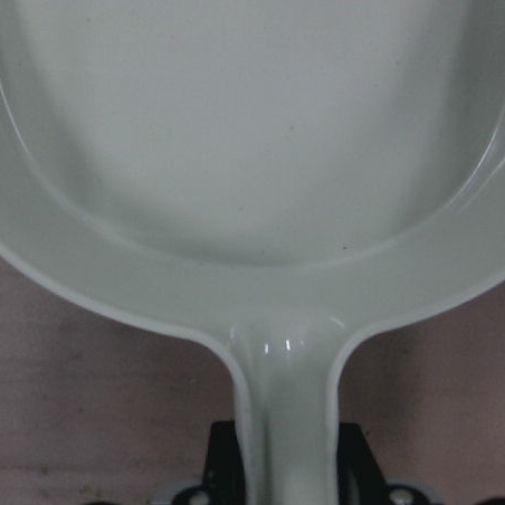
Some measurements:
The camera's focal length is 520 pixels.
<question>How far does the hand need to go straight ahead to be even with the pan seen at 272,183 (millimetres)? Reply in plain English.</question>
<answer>The forward offset of the pan seen at 272,183 from the gripper's fingertips along the gripper's axis is 58mm.</answer>
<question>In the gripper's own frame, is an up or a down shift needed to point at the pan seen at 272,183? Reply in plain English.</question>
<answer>To aim directly at the pan seen at 272,183, the end effector must shift, in its own frame, up.</answer>
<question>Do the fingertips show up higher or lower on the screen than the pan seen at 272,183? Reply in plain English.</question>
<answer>In the frame, the fingertips appear lower than the pan seen at 272,183.</answer>
